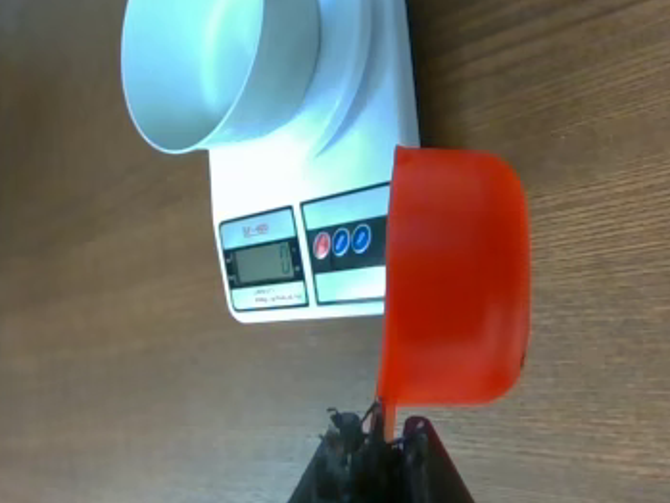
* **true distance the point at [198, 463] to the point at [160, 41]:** 280 millimetres
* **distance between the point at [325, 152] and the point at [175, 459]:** 270 millimetres
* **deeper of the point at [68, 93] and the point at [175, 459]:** the point at [68, 93]
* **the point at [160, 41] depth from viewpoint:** 348 millimetres
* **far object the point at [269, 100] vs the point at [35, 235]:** the point at [35, 235]
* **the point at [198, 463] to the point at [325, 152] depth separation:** 126 millimetres
